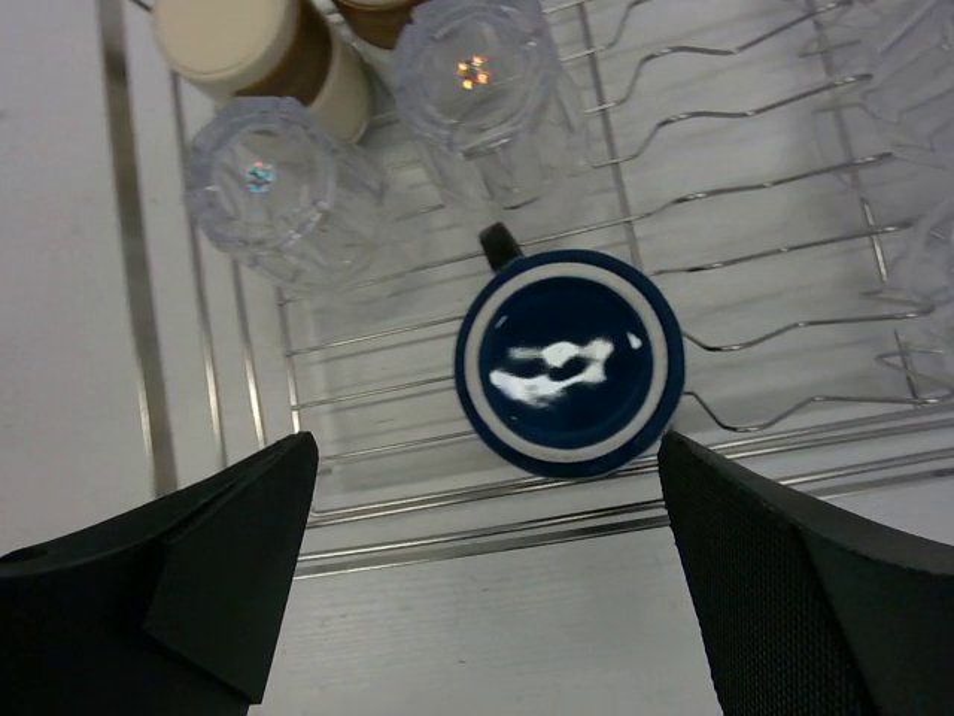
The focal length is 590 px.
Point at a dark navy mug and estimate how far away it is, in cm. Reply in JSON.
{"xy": [568, 354], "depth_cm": 20.5}
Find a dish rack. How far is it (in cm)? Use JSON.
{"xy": [713, 190], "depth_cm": 30.7}
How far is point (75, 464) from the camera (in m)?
0.365
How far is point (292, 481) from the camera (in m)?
0.132
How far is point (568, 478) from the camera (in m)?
0.202
